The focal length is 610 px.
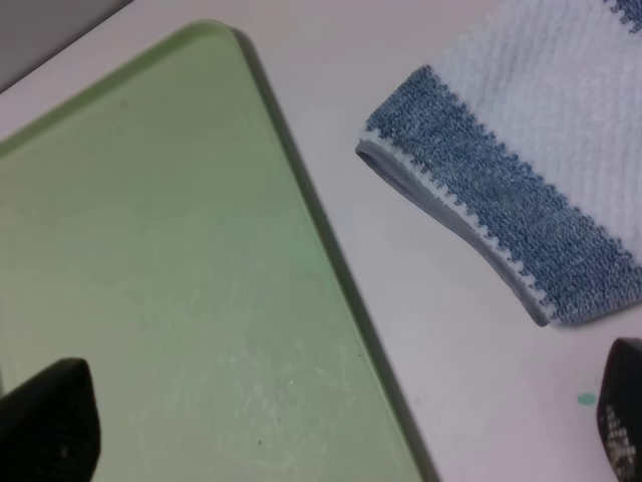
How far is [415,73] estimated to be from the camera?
1.135 feet

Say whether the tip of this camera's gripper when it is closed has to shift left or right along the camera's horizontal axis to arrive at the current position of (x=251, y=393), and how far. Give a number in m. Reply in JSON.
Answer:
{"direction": "left", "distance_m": 0.049}

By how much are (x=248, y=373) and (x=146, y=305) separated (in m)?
0.090

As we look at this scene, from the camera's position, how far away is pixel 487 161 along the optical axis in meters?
0.317

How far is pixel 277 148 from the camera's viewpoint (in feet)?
1.327

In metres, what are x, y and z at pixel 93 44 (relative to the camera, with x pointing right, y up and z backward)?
(-0.185, 0.159, -0.488)

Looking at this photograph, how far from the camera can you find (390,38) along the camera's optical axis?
39.4 cm

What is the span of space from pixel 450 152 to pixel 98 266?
25.9 cm

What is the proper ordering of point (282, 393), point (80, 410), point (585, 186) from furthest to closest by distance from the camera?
point (282, 393) → point (585, 186) → point (80, 410)

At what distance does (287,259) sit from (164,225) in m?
0.098

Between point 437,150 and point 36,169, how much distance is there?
0.321m

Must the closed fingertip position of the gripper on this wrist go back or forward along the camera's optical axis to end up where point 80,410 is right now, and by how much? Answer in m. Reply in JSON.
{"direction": "back", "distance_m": 0.024}

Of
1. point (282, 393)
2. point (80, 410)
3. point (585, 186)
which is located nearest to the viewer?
point (80, 410)

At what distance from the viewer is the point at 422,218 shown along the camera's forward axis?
1.181ft

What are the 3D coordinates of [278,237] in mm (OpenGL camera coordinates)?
(-31, 5, -389)

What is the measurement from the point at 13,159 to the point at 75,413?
45.1 cm

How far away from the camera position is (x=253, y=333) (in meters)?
0.380

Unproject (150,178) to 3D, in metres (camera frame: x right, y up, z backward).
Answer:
(-0.125, 0.048, -0.435)

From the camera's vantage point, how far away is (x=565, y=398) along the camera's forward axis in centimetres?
10.9

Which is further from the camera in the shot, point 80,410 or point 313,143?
point 313,143

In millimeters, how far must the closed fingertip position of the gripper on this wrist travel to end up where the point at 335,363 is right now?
236

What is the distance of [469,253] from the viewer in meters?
0.347

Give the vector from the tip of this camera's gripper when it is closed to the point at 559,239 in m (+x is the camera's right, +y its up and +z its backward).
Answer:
(0.109, 0.033, -0.172)

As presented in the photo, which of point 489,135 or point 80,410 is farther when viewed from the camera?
point 489,135

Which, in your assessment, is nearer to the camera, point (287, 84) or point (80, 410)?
point (80, 410)

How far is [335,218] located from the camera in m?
0.378

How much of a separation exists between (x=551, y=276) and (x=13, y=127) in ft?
1.404
